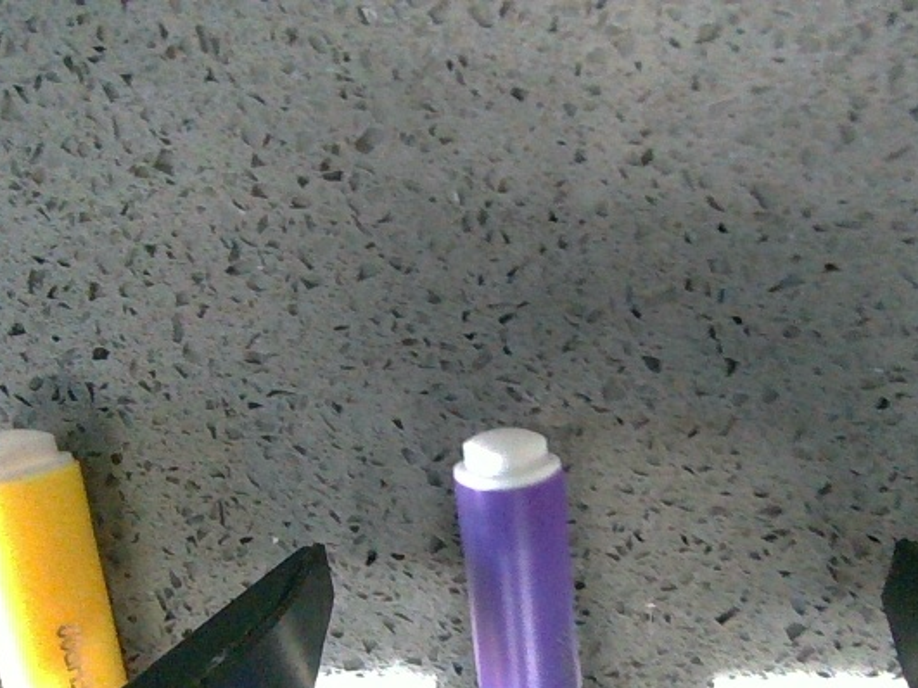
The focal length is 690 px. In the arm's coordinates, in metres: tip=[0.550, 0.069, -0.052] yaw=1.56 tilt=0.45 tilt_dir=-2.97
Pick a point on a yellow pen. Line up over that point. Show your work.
Yellow pen: pixel (44, 592)
Where the gripper would land: (594, 557)
Gap right in the picture: about -0.082 m
Gap up in the picture: about -0.006 m
Picture right, in the arm's axes = (cos(yaw), sin(yaw)) = (cos(1.56), sin(1.56)) = (0.011, 1.000)
Picture up, in the arm's axes = (-sin(yaw), cos(yaw)) = (-1.000, 0.011)
Move = gap right * picture right + gap up * picture up = -0.082 * (0.011, 1.000) + (-0.006) * (-1.000, 0.011) = (0.005, -0.082) m
Target = tip + move = (0.550, 0.069) + (0.005, -0.082) = (0.555, -0.013) m
Length of the move = sqrt(0.005^2 + (-0.082)^2) = 0.082 m
Lined up before the move (within 0.02 m)? 0.082 >= 0.02, so no
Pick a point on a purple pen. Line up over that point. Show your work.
Purple pen: pixel (512, 514)
Where the gripper would land: (594, 557)
Gap right in the picture: about -0.012 m
Gap up in the picture: about 0.009 m
Picture right, in the arm's axes = (cos(yaw), sin(yaw)) = (cos(1.56), sin(1.56)) = (0.011, 1.000)
Picture up, in the arm's axes = (-sin(yaw), cos(yaw)) = (-1.000, 0.011)
Move = gap right * picture right + gap up * picture up = -0.012 * (0.011, 1.000) + 0.009 * (-1.000, 0.011) = (-0.009, -0.012) m
Target = tip + move = (0.550, 0.069) + (-0.009, -0.012) = (0.541, 0.057) m
Length of the move = sqrt((-0.009)^2 + (-0.012)^2) = 0.015 m
Lined up before the move (within 0.02 m)? 0.015 < 0.02, so yes
